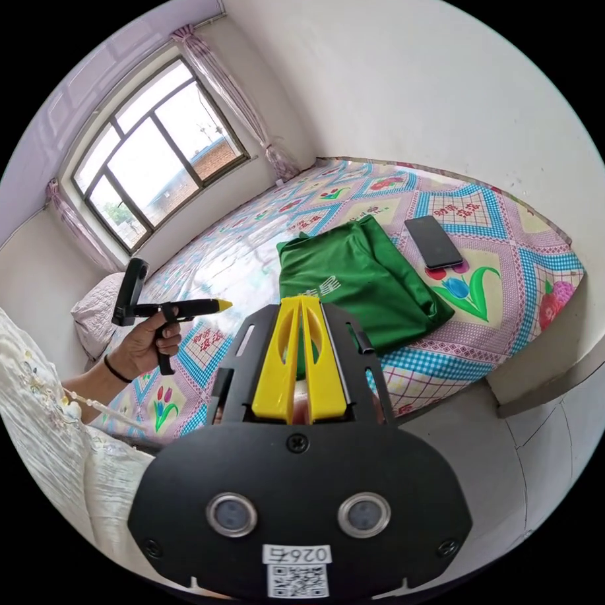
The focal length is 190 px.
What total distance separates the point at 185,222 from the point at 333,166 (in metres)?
1.967

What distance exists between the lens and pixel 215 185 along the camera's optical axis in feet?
6.169

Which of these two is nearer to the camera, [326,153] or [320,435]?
[320,435]

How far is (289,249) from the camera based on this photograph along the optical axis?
1.924 ft

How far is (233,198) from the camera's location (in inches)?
80.52

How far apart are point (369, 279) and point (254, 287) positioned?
0.392 m

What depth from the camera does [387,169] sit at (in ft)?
2.659

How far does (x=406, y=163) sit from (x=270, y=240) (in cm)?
77.0

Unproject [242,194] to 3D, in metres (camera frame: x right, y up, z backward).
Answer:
(-0.758, 1.350, -2.044)

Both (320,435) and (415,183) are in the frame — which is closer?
(320,435)

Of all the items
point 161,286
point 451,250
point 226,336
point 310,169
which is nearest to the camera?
point 451,250

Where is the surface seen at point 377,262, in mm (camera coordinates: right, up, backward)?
(169, 90, -396)

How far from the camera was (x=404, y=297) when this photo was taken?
12.23 inches

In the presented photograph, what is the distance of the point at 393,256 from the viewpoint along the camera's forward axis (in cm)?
38.7

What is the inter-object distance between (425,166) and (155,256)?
3.184 meters

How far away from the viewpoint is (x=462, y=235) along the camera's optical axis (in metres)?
0.348

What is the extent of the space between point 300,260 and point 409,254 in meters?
0.300

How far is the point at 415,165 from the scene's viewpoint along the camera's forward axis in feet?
2.004

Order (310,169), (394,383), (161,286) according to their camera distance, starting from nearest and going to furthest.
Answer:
1. (394,383)
2. (161,286)
3. (310,169)

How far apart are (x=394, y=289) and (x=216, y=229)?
6.730 ft

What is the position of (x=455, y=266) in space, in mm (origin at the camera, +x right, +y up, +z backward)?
(336, 80, -320)

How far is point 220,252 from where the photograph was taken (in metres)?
1.134

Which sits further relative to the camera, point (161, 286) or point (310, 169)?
point (310, 169)
